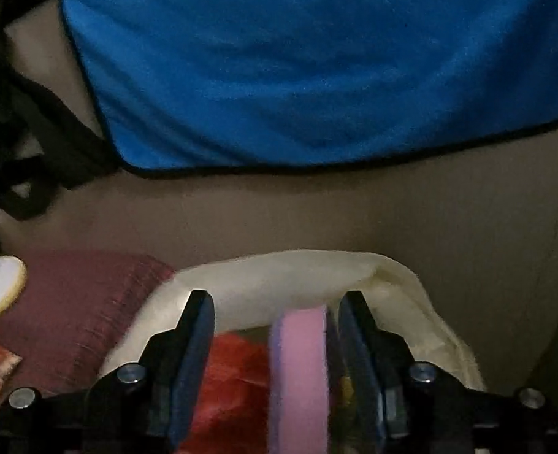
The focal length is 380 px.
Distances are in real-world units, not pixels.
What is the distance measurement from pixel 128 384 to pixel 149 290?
0.273m

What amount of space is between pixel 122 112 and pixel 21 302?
24.4cm

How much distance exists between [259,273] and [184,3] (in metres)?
0.200

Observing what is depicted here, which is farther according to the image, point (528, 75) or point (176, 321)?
point (176, 321)

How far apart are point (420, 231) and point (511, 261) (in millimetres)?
94

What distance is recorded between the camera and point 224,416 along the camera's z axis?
0.658 ft

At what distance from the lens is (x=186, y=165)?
0.267 meters

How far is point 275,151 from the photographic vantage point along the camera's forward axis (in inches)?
9.60

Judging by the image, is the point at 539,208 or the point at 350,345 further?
the point at 539,208

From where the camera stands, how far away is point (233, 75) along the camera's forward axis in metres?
0.220

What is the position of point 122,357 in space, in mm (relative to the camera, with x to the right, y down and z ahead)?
(-110, 94, 242)

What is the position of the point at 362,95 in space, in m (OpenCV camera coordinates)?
(0.050, -0.078, 0.213)

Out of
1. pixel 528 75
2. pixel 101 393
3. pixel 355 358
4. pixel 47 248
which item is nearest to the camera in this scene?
pixel 101 393

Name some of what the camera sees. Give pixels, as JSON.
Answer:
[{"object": "pink sponge-like block", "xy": [300, 402]}]

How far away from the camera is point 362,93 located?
0.696 ft

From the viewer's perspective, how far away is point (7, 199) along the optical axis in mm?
344

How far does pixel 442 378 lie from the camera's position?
7.6 centimetres

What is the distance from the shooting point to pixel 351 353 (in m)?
0.104
